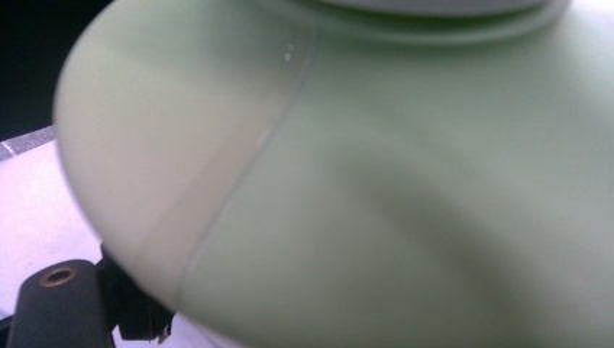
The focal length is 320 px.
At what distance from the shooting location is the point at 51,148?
384 mm

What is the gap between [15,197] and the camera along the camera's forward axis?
33.4 centimetres

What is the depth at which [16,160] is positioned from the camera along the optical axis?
1.205 feet

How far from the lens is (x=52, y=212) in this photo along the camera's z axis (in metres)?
0.33

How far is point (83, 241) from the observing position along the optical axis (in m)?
0.31

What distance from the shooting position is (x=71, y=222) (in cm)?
32.2
